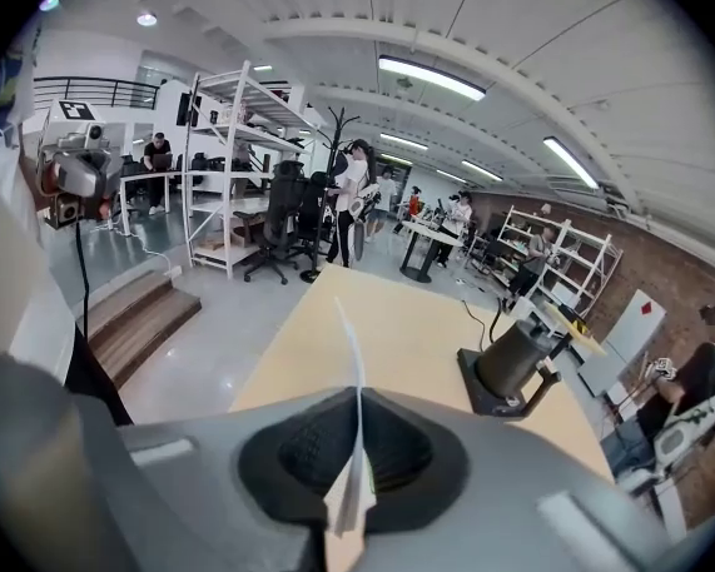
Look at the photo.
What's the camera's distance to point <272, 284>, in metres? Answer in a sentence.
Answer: Point <272, 284> appears at a camera distance of 1.845 m.
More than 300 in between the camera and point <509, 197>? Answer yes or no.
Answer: no
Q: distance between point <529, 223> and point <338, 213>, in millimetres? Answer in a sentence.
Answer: The distance separating point <529, 223> and point <338, 213> is roughly 4922 mm.
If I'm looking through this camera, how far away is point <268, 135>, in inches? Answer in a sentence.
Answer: The camera sees point <268, 135> at a depth of 61.7 in.
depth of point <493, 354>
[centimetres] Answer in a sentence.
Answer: Point <493, 354> has a depth from the camera of 35.2 cm.
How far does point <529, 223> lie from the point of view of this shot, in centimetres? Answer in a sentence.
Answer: In camera coordinates, point <529, 223> has a depth of 367.4 cm.
